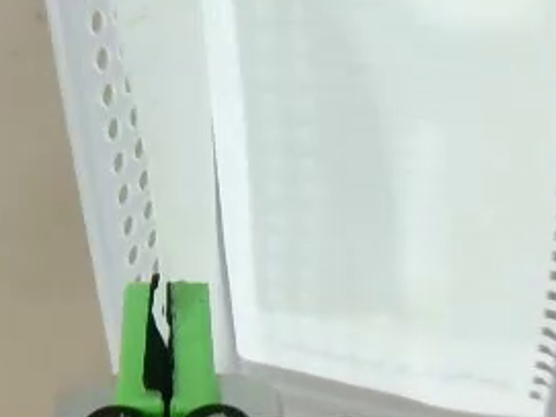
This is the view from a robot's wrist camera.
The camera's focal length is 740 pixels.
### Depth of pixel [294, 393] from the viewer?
Around 340 mm.

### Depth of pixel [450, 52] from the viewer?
Around 241 mm.

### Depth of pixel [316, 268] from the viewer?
Around 301 mm.

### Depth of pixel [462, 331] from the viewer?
Around 289 mm.

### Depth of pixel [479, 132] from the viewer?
Around 250 mm.

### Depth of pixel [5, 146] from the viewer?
Around 345 mm.

